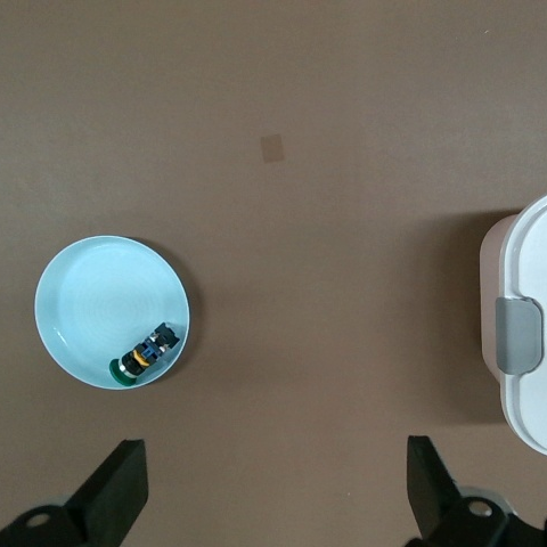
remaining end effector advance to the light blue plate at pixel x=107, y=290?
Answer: Roughly 14.7 inches
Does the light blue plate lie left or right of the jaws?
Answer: Left
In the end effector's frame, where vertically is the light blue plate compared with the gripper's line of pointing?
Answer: Up 0.6 inches
